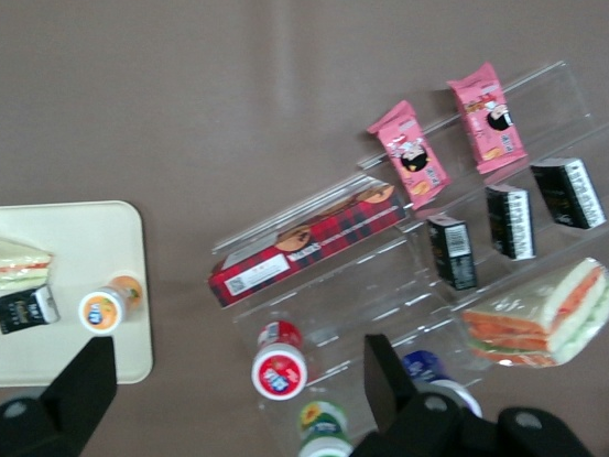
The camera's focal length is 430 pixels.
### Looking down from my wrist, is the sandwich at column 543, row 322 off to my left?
No

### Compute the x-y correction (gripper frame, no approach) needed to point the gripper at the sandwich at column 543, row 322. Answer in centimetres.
Right: 22.8 cm, down: 7.3 cm

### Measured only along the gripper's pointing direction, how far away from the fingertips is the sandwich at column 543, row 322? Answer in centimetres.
17.6 cm

